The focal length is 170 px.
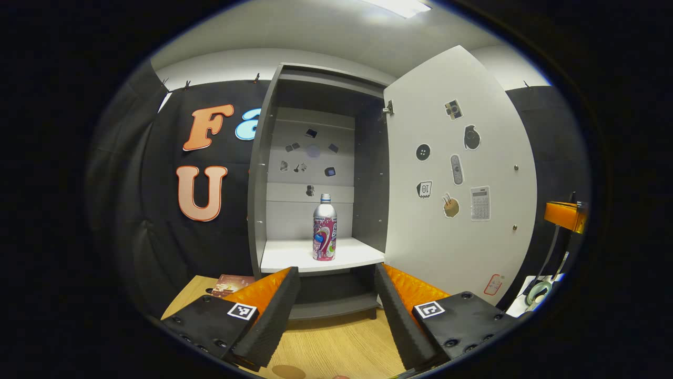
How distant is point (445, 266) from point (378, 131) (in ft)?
1.67

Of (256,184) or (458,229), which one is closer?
(458,229)

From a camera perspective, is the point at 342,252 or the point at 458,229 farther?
the point at 342,252

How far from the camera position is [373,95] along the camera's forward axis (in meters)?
0.48

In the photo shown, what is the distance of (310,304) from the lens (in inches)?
17.38

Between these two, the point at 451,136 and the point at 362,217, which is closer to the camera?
the point at 451,136

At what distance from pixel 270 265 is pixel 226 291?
33.7 cm

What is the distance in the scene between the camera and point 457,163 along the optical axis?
250 millimetres

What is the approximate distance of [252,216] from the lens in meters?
0.34

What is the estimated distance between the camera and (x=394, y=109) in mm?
436

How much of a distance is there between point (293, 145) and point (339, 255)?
0.52m

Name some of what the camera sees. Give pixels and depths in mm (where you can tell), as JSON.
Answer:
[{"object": "grey cabinet", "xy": [260, 173]}, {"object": "white cabinet door", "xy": [457, 173], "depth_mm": 250}, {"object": "brown disc", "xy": [288, 371]}, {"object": "silver bottle", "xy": [324, 229], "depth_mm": 442}, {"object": "wooden table", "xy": [336, 342]}]

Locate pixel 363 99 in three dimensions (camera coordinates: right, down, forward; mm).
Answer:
(106, -390, 525)

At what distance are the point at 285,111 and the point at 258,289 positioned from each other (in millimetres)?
770

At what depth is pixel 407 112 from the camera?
37.8 centimetres

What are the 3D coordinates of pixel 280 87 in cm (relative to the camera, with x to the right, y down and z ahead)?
(-18.4, -40.5, 44.3)

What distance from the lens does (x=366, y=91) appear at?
1.544ft

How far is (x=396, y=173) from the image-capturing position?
1.436 ft
